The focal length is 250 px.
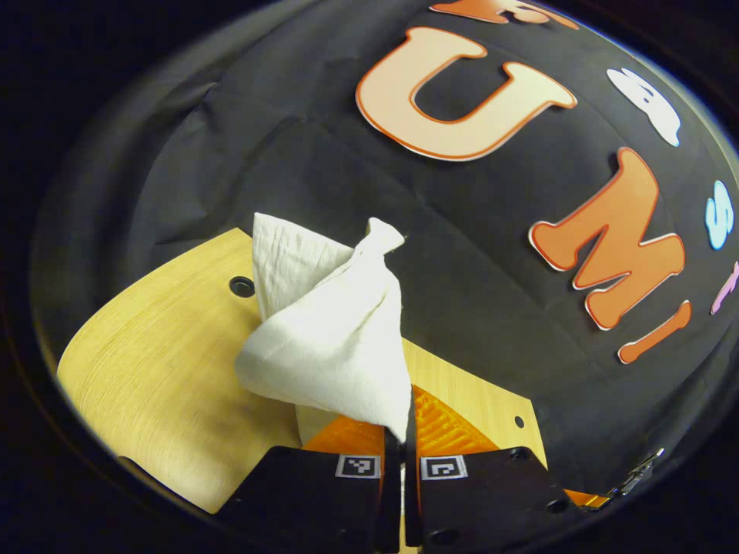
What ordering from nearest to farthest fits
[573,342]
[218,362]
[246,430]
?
[246,430] < [218,362] < [573,342]

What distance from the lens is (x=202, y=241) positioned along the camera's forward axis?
0.486 metres

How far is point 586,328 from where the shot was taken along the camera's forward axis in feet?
1.292

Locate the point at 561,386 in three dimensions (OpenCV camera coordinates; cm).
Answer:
(61.2, 41.1, 54.4)

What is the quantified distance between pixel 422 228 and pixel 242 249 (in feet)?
1.353

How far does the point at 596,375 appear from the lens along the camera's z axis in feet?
1.461

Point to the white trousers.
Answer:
(329,338)

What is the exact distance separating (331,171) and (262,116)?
206 millimetres

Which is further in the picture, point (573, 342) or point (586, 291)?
point (573, 342)

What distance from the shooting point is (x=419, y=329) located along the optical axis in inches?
22.97

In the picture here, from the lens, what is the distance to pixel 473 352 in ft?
1.896

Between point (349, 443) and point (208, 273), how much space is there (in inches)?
18.35

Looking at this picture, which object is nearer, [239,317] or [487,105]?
[487,105]

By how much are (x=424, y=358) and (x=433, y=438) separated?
0.568m

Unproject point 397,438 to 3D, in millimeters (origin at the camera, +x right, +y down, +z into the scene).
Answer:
(9, 75, 80)

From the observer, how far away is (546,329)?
448 millimetres

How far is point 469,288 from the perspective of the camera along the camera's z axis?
45.9 cm

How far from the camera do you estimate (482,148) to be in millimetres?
297
